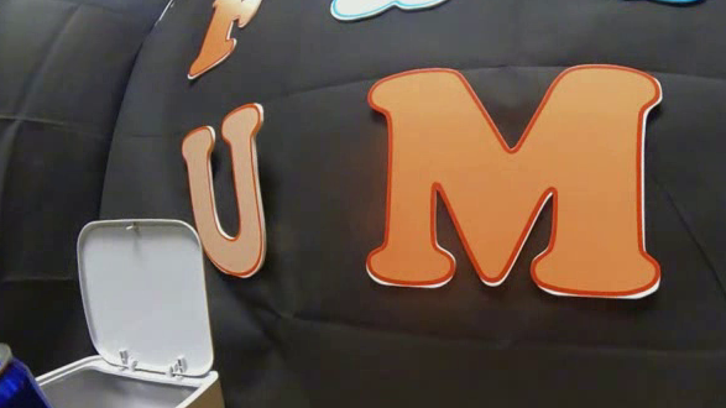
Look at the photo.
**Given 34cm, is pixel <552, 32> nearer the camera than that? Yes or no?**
no

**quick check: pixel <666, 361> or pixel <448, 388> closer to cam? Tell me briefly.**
In the depth comparison of pixel <666, 361> and pixel <448, 388>, the closer one is pixel <666, 361>.

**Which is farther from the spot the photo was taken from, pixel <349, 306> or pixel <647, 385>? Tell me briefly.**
Between pixel <349, 306> and pixel <647, 385>, the greater distance from the camera belongs to pixel <349, 306>.

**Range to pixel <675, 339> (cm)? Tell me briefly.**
The depth of pixel <675, 339> is 34.0cm.

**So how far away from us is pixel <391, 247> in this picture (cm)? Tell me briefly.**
From where the picture was taken, pixel <391, 247> is about 52.8cm away.

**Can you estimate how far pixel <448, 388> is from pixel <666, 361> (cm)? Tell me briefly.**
In the real scene, pixel <666, 361> and pixel <448, 388> are separated by 30.8cm, point to point.

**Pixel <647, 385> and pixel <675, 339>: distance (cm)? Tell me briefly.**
The estimated distance from pixel <675, 339> to pixel <647, 385> is 8.2cm.

